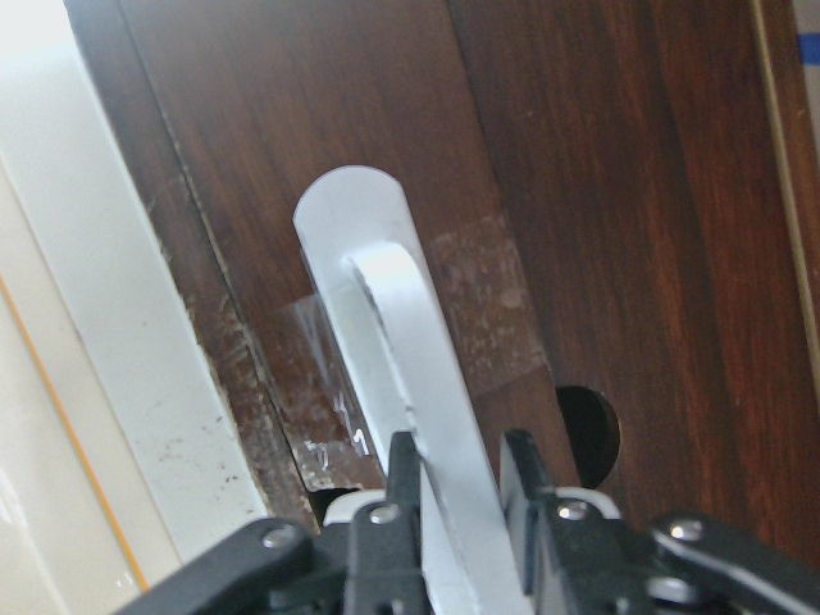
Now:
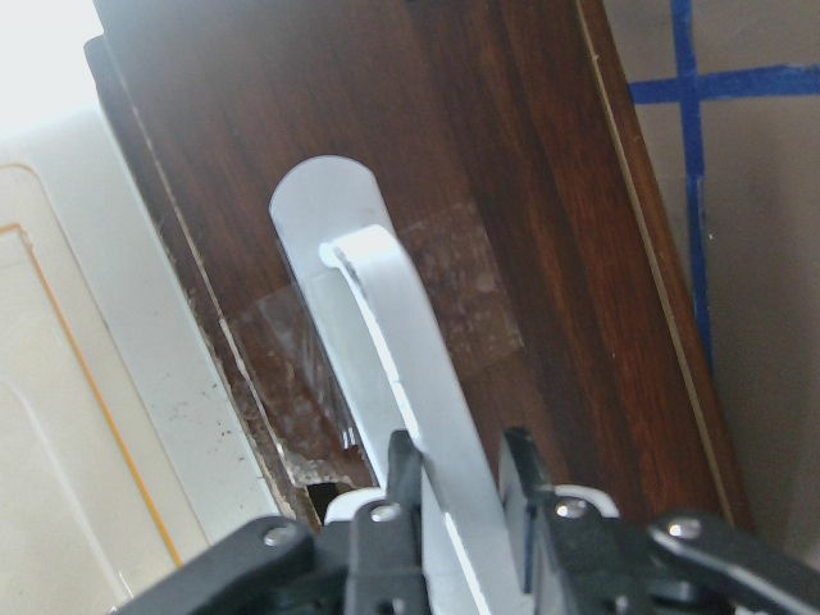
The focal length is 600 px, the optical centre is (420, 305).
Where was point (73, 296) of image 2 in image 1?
[36, 297]
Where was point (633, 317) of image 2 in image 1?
[768, 352]
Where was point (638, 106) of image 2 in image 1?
[808, 68]
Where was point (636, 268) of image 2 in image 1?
[779, 289]
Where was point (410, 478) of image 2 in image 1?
moved
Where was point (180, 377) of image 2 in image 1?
[173, 407]
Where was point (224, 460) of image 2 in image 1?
[228, 513]
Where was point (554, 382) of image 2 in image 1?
[656, 432]
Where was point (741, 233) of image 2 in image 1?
out of view
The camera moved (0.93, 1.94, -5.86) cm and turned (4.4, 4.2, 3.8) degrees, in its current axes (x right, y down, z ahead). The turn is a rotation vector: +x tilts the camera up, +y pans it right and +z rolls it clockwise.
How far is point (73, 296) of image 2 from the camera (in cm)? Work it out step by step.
In image 1: (36, 297)
Lens distortion: small
Without the rotation = (36, 297) rotated by (-4.4, -4.2, -3.8) degrees = (-29, 372)
Shift in x = -29 - 73 = -102 px
Pixels from centre = -29 - 420 = -449 px
Depth = (focal length * move right - pixels from centre * move ahead) / shift = (600 * 0.93 - (-449) * (-5.86)) / (-102) = (558 - 2631.14) / (-102) = -2073.14 / (-102) = 20.3 cm
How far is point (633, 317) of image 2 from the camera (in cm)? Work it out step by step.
In image 1: (768, 352)
Lens distortion: small
Without the rotation = (768, 352) rotated by (-4.4, -4.2, -3.8) degrees = (718, 375)
Shift in x = 718 - 633 = 85 px
Pixels from centre = 718 - 420 = 298 px
Depth = (focal length * move right - pixels from centre * move ahead) / shift = (600 * 0.93 - 298 * (-5.86)) / 85 = (558 - (-1746.28)) / 85 = 2304.28 / 85 = 27.1 cm
